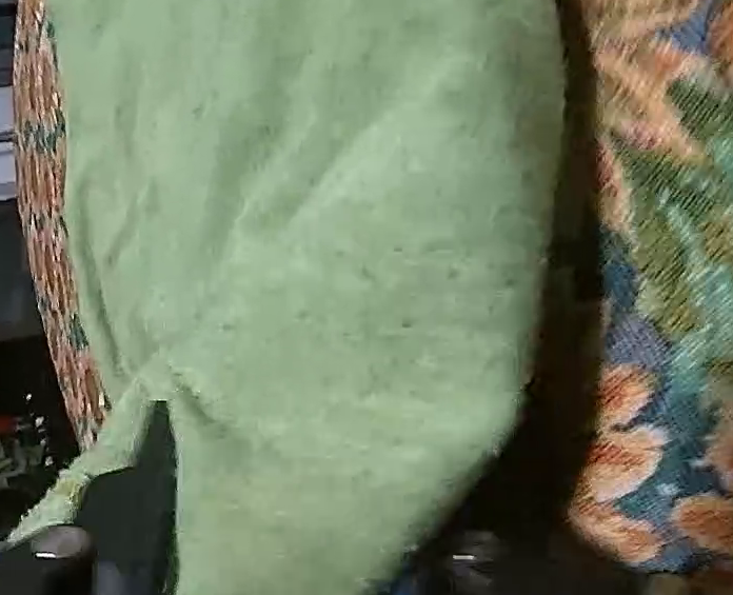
**Question:** How far does the surface at column 411, row 457 lie from the point of view of this shot, in inches? Digits only.
**Answer:** 3.2

**Question:** what depth is the surface at column 655, row 424 at
[inches] Digits only.
**Answer:** 3.2

**Question:** In this picture, how far from the camera is the surface at column 489, row 433, in inches? Digits only.
**Answer:** 3.1

**Question:** Guess how far the surface at column 555, row 576 is from the lens. [inches] Digits only.
**Answer:** 3.1

